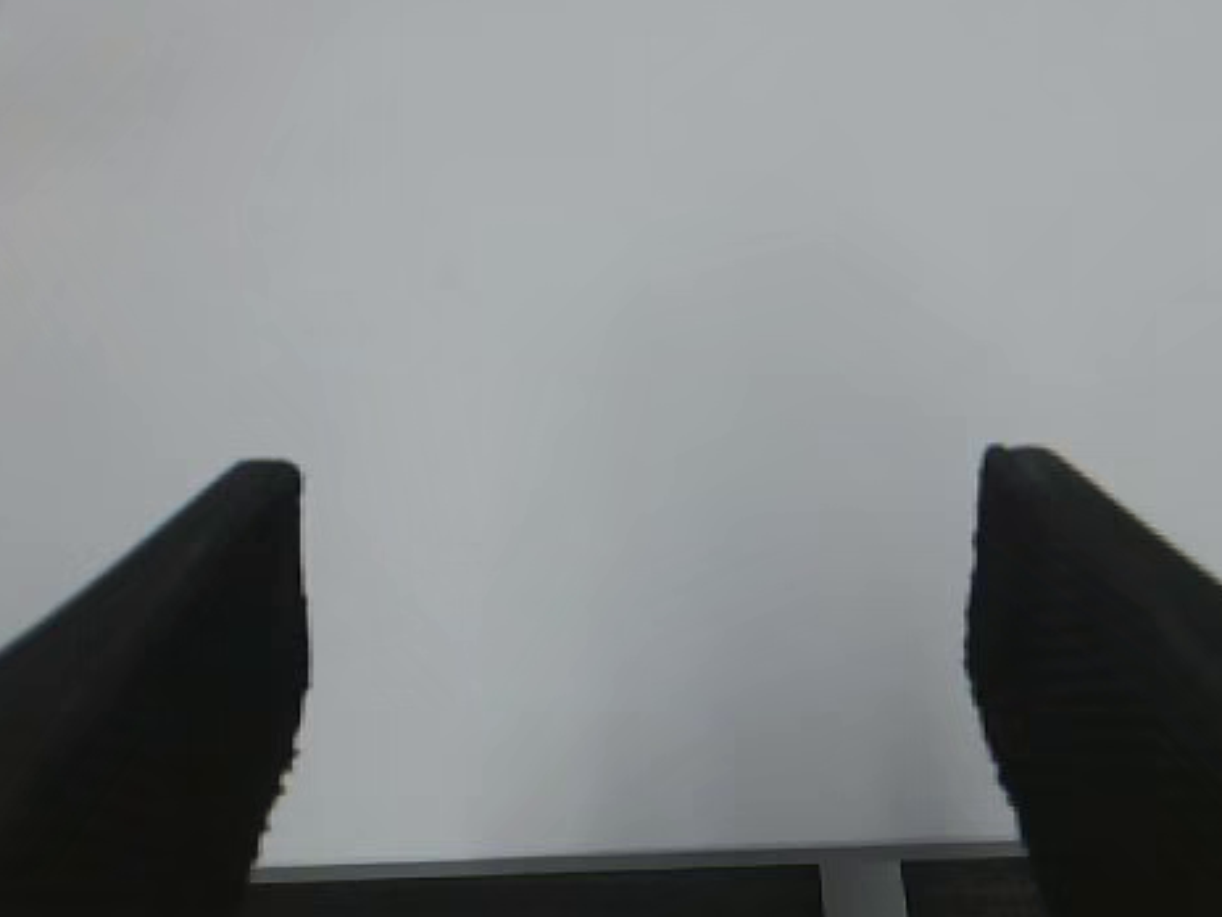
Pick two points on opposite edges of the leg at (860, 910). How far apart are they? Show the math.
Physical size ≈ 2.3 cm
Edge pixels: (822, 913), (904, 907)
Size in the image = √((904 - 822)² + (913 - 907)²) = 82 px
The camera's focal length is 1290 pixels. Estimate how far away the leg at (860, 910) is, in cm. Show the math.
Distance = focal length · physical size / size in the image = 1290 · 2.3 / 82 = 36.2 cm
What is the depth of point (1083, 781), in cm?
9.6
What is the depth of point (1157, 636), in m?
0.086
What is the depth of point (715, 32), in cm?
50.7
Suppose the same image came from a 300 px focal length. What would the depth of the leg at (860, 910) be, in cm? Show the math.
Distance = focal length · physical size / size in the image = 300 · 2.3 / 82 = 8.4 cm
